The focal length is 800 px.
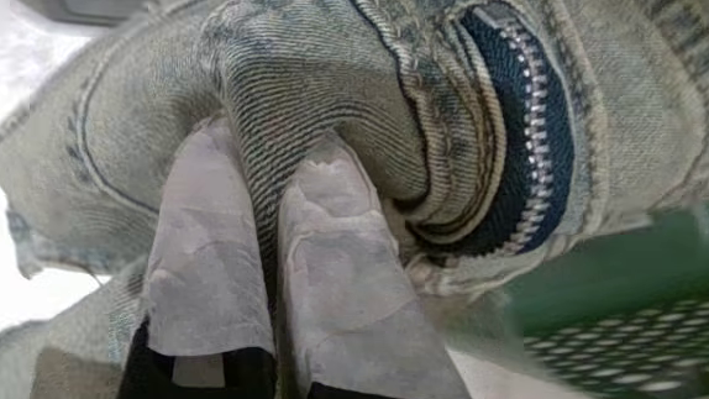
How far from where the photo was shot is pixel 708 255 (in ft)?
2.570

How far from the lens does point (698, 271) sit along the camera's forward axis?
0.776 m

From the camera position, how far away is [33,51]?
0.716 meters

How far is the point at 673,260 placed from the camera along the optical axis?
2.559 ft
